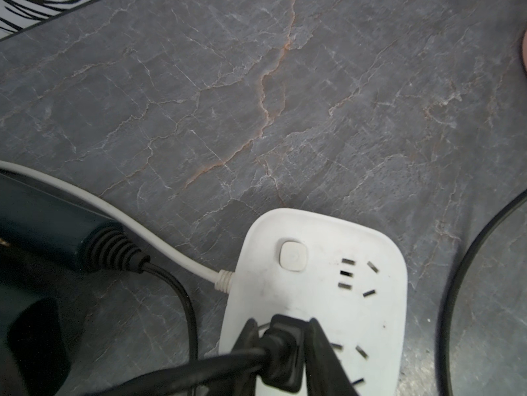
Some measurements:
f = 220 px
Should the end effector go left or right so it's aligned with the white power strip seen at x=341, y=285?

right

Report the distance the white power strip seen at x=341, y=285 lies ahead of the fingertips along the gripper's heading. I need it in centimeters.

2.8

